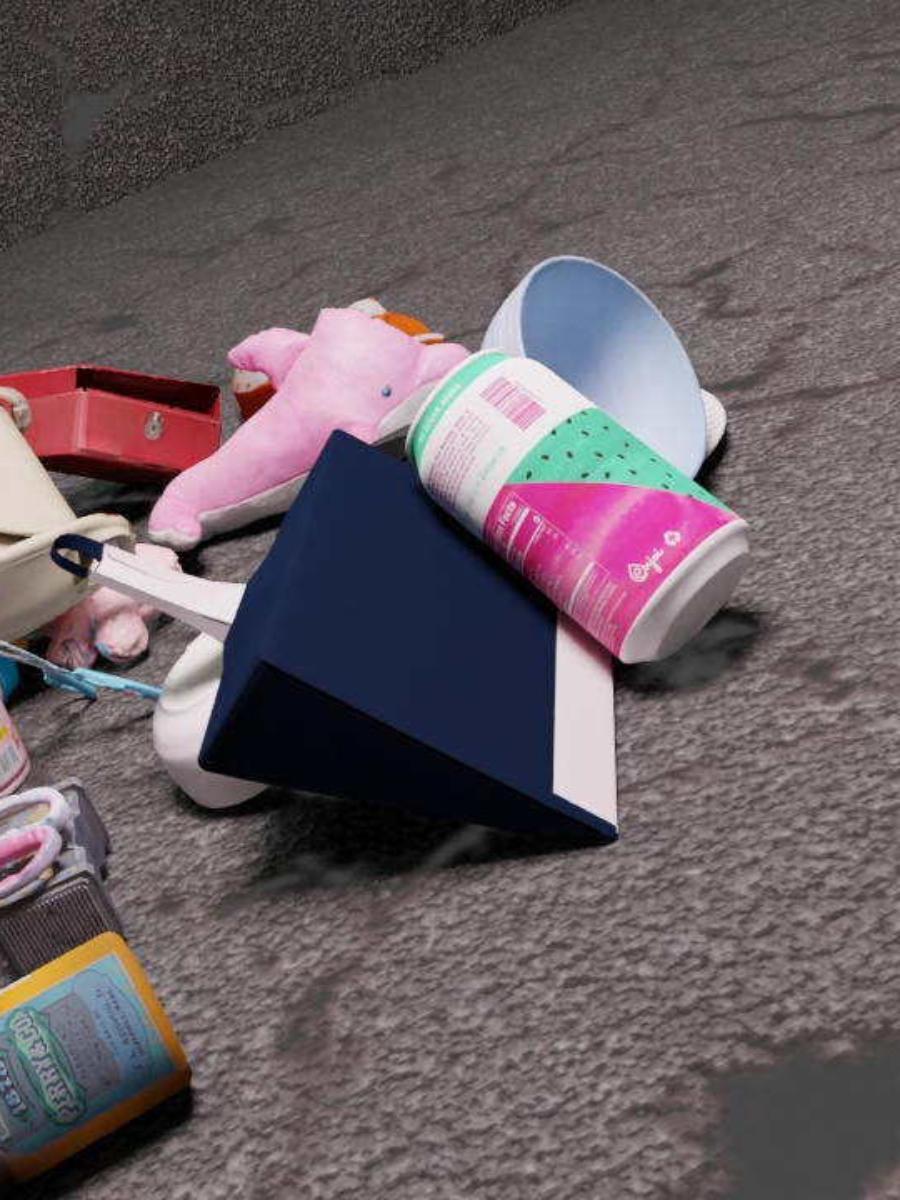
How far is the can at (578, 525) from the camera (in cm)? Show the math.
Opposite edges: (430, 393), (712, 616)
True size ≈ 18.0 cm
Size in the image = √((712 − 430)² + (616 − 393)²) = 360 px
Focal length ≈ 1530 px
Distance = focal length × true size ÷ size in the image = 1530 × 18.0 ÷ 360 = 76.5 cm
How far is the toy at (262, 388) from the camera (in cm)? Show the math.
Opposite edges: (238, 412), (442, 332)
True size ≈ 17.6 cm
Size in the image = √((442 − 238)² + (412 − 332)²) = 219 px
Distance = focal length × true size ÷ size in the image = 1530 × 17.6 ÷ 219 = 123.0 cm
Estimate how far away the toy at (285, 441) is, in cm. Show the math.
Opposite edges: (162, 544), (461, 344)
True size ≈ 25.9 cm
Size in the image = √((461 − 162)² + (544 − 344)²) = 360 px
Distance = focal length × true size ÷ size in the image = 1530 × 25.9 ÷ 360 = 110.1 cm
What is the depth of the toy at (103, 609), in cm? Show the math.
Opposite edges: (55, 662), (176, 554)
True size ≈ 10.7 cm
Size in the image = √((176 − 55)² + (662 − 554)²) = 162 px
Distance = focal length × true size ÷ size in the image = 1530 × 10.7 ÷ 162 = 101.1 cm
